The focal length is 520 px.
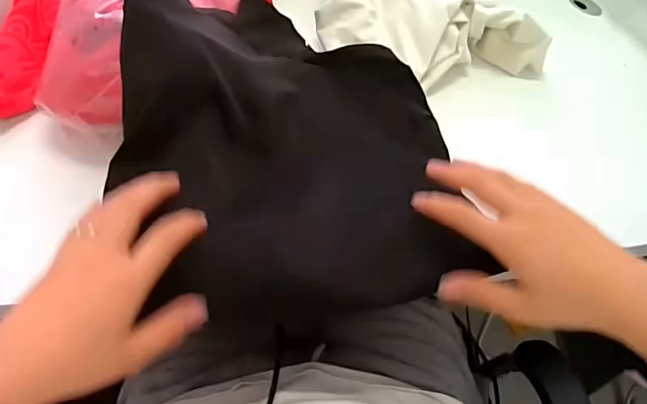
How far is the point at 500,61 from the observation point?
0.578 meters

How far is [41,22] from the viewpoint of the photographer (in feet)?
1.723

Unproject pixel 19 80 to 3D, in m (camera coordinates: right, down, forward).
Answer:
(-0.324, -0.137, 0.482)

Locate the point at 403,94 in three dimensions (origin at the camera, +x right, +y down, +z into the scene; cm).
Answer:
(8.0, -10.5, 49.6)

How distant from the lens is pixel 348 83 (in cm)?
49.9

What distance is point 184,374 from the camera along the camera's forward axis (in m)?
0.465

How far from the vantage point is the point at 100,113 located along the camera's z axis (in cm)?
41.7

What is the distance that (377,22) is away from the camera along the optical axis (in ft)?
1.805

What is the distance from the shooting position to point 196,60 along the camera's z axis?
368 millimetres

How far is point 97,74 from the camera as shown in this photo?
1.304 feet

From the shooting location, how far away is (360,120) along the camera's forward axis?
0.480m
